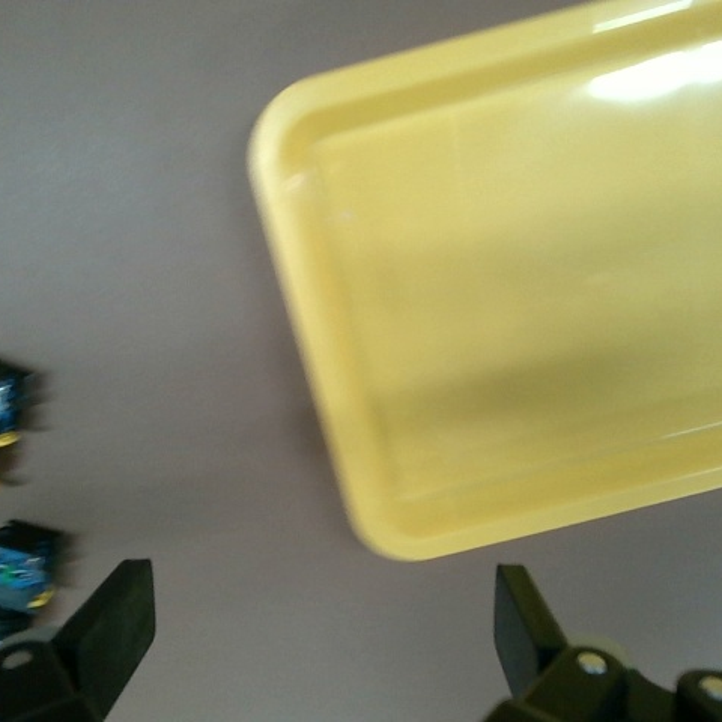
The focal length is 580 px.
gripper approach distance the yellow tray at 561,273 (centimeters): 17.6
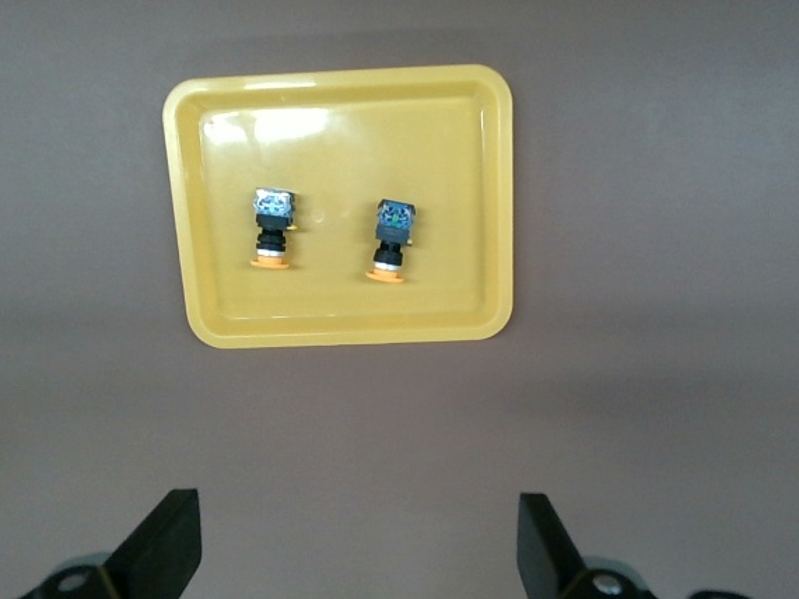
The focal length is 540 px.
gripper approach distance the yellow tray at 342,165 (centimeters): 40.9
